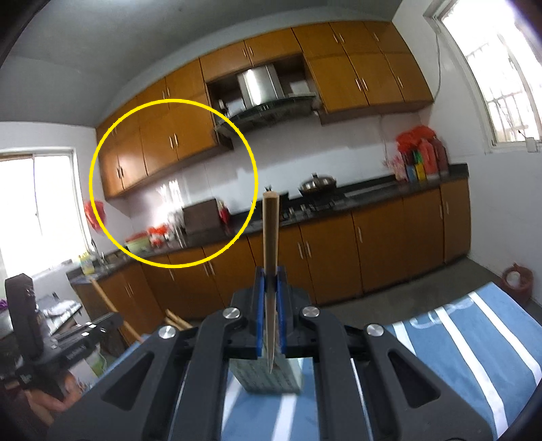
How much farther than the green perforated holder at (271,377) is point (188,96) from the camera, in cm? 123cm
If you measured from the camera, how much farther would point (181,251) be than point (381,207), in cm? 28cm
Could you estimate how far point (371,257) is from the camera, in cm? 139cm
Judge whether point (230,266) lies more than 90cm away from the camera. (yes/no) yes
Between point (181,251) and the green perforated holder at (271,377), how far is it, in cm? 148cm
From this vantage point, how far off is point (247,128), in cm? 174cm
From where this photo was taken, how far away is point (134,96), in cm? 160cm
